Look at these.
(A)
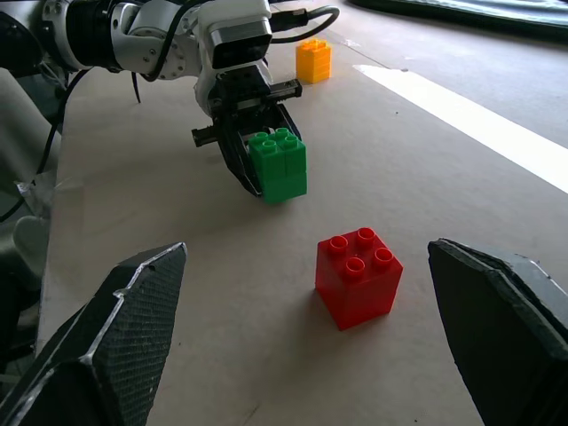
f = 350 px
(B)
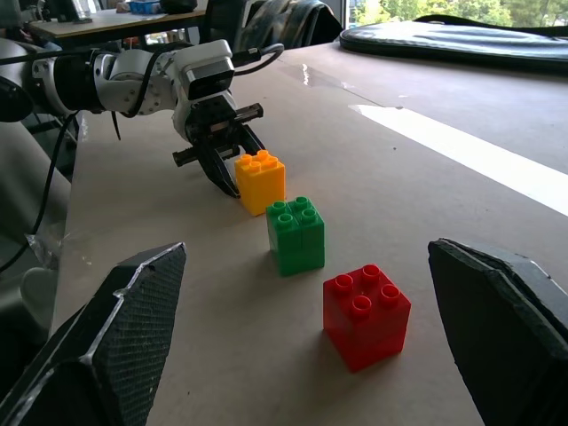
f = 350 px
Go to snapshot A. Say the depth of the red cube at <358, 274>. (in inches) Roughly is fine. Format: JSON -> {"value_in": 6}
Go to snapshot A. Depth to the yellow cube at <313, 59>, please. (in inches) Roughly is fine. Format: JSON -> {"value_in": 16}
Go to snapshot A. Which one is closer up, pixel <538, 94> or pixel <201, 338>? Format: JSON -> {"value": "pixel <201, 338>"}
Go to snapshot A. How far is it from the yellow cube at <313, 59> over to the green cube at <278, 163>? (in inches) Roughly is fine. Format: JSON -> {"value_in": 9}
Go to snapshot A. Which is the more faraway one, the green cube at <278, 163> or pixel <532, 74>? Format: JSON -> {"value": "pixel <532, 74>"}
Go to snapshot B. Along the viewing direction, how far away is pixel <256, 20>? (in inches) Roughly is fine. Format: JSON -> {"value_in": 40}
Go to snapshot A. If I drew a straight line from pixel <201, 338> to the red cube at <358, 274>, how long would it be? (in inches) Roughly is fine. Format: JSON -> {"value_in": 3}
